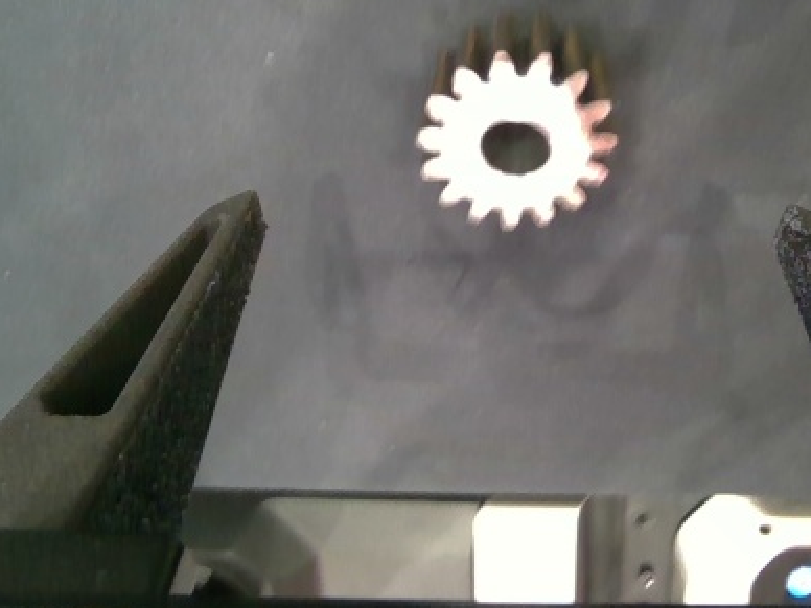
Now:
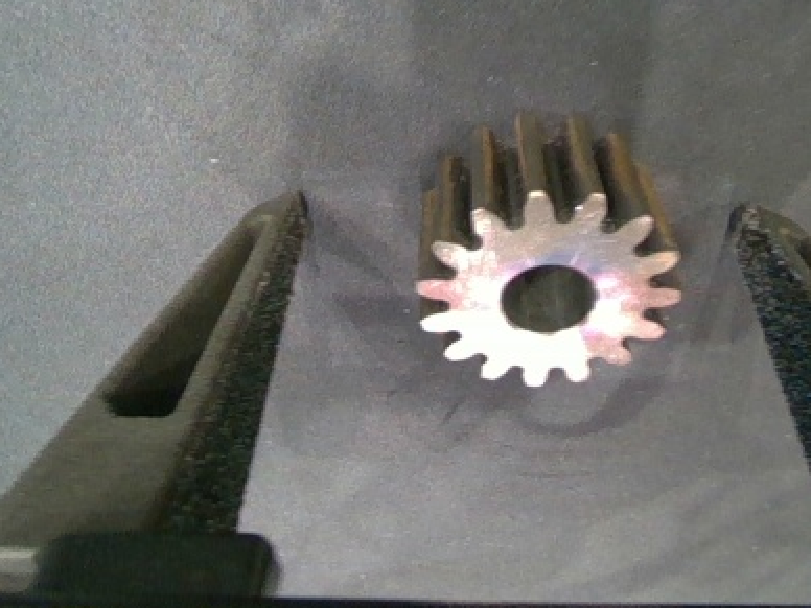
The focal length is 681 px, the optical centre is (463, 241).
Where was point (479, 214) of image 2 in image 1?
[460, 73]
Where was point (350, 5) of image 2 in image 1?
out of view
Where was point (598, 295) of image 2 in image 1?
[555, 142]
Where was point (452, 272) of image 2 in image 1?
[441, 124]
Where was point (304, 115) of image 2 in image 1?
[339, 20]
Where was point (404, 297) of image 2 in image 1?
[419, 177]
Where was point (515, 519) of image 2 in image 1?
[518, 391]
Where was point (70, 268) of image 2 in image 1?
[160, 153]
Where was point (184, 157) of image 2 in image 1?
[250, 57]
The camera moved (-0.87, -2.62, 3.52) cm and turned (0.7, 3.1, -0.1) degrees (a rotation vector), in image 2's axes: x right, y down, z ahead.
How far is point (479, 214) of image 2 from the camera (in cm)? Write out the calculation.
Match in image 1: (460, 73)
Lens distortion: small
With the camera's turn undone = (460, 73) rotated by (-0.7, -3.1, 0.1) degrees = (423, 81)
Parallax in y = 81 - 214 = -133 px
Pixels from centre = 81 - 241 = -160 px
Depth = (focal length * move down - pixels from centre * move ahead) / parallax = (681 * (-2.62) - (-160) * 3.52) / (-133) = (-1784.22 - (-563.2)) / (-133) = -1221.02 / (-133) = 9.2 cm
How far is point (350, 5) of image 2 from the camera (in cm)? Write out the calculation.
Match in image 1: out of view, so can't triangulate
Depth by eye ≈ 10.3 cm
